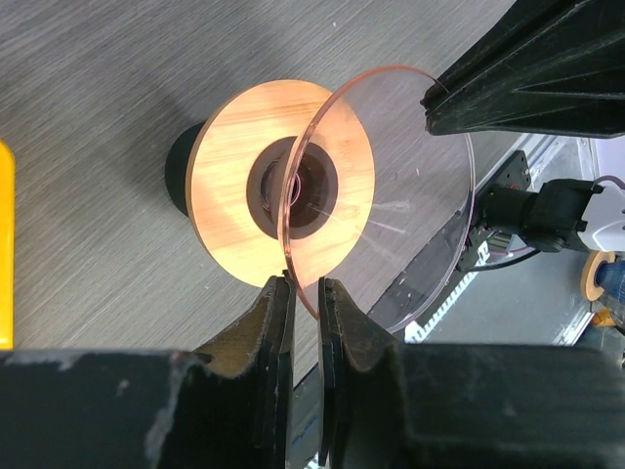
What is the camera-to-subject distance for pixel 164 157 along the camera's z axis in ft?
1.028

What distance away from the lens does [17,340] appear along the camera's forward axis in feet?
0.937

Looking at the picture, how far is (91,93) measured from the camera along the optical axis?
0.904 feet

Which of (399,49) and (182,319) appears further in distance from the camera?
(399,49)

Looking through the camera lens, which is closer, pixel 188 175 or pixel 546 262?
pixel 188 175

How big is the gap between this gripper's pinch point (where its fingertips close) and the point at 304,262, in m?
0.056

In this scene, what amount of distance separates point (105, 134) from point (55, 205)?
6.4cm

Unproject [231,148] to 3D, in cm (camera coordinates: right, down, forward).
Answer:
(-4.1, -4.5, 19.5)

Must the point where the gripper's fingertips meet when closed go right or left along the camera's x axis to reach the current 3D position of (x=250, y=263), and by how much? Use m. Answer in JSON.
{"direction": "left", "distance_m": 0.032}

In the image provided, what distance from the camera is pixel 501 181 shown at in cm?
56.3

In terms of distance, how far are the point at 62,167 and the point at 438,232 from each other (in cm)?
26.4

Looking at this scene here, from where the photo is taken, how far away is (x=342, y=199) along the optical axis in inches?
8.61

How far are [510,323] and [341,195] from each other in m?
0.618

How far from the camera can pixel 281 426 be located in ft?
0.284

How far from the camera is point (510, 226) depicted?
524 millimetres

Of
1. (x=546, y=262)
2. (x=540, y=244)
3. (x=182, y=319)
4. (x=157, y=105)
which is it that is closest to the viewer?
(x=157, y=105)

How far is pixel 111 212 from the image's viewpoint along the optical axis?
0.988 feet

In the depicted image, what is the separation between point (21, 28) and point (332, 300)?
0.284 meters

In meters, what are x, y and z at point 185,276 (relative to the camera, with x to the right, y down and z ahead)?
(-0.116, 0.036, 0.346)

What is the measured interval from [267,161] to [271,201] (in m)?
0.022

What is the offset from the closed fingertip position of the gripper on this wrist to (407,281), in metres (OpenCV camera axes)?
(0.053, 0.006, 0.052)

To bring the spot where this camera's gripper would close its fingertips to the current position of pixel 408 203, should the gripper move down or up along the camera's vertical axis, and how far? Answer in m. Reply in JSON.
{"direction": "up", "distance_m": 0.036}

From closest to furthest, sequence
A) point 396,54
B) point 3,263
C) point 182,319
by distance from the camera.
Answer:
point 3,263 → point 182,319 → point 396,54

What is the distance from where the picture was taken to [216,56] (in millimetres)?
317

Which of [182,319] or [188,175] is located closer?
[188,175]

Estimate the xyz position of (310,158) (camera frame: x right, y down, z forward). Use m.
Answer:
(-0.002, -0.041, 0.204)
